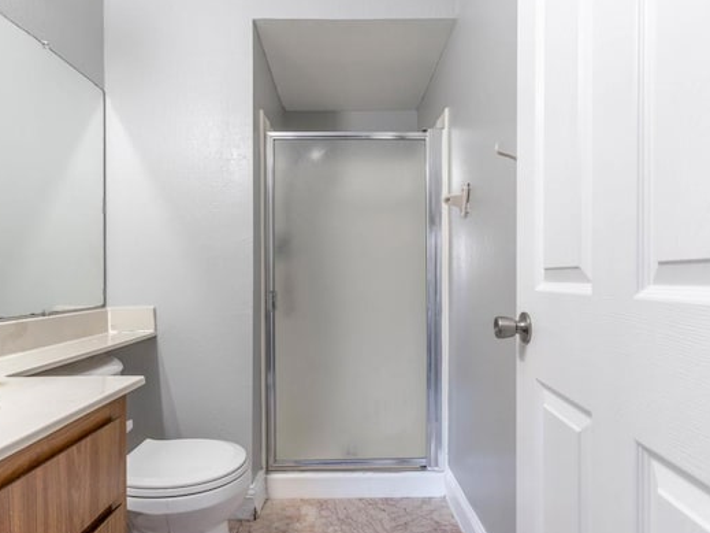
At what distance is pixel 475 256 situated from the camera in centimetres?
167

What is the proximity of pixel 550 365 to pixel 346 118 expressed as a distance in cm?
285

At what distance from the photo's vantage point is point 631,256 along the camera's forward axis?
0.53 meters

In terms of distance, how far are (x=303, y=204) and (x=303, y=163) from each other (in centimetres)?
21

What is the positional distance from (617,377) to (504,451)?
0.95m

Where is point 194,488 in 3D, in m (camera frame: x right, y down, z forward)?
(-0.47, 0.65, 1.23)

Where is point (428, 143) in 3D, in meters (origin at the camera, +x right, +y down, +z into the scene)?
(0.38, -0.63, 2.20)

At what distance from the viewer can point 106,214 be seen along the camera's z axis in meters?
1.90

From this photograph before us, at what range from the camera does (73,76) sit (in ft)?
5.66

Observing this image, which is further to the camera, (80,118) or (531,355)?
(80,118)

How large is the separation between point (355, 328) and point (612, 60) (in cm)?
177

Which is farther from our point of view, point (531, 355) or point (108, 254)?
point (108, 254)

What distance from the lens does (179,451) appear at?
1463mm

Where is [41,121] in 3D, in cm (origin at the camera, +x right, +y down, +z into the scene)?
(-115, -53, 156)

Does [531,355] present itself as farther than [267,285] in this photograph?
No

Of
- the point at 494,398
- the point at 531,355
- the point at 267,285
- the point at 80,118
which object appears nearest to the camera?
the point at 531,355

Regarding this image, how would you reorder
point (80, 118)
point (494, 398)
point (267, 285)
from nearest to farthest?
point (494, 398)
point (80, 118)
point (267, 285)

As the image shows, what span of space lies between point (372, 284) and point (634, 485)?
172cm

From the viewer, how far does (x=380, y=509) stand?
1957mm

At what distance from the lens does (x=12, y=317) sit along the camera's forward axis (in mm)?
1398

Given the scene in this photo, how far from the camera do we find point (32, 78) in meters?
1.53

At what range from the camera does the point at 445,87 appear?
219cm

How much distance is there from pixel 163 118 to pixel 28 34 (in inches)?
20.9
